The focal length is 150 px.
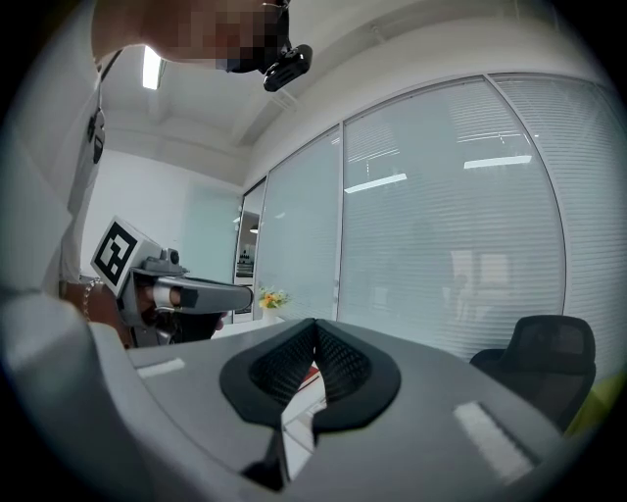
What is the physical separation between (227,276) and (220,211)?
42.62 inches

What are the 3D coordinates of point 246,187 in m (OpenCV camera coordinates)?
(-1.132, -0.945, 2.217)

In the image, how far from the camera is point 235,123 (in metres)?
1.890

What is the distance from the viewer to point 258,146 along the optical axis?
2248mm

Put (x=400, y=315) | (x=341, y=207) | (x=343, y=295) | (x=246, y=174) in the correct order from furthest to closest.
(x=246, y=174), (x=341, y=207), (x=343, y=295), (x=400, y=315)

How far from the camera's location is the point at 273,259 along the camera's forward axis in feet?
4.445

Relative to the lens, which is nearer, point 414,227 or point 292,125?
point 414,227

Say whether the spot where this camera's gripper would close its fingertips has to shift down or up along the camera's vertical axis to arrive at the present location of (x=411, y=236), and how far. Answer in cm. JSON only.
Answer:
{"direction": "up", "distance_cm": 9.1}

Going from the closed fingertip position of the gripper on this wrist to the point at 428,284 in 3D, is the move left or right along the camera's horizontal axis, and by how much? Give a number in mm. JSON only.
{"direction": "right", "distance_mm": 479}

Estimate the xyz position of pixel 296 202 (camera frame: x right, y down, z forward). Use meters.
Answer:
(-0.163, -0.367, 1.236)

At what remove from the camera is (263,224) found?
1.616 m

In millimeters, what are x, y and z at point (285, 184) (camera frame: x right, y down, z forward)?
(-298, -606, 1408)

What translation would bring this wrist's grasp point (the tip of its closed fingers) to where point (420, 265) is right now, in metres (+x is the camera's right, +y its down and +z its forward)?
(0.459, 0.033, 0.448)

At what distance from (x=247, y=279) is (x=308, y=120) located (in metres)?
2.535

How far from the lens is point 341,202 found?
89.5cm

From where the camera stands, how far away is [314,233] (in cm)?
103.1

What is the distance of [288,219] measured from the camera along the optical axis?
128.2 cm

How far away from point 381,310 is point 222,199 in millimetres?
2612

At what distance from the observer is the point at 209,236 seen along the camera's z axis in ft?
6.614

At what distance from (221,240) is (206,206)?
600mm

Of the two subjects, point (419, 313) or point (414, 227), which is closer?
point (419, 313)

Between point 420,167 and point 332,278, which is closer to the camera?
point 420,167

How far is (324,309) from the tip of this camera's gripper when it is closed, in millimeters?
844

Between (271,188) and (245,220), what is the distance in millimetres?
1126

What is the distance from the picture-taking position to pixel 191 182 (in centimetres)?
177.9

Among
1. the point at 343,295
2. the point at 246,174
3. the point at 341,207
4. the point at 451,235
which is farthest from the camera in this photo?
the point at 246,174

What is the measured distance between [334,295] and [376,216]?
1.632ft
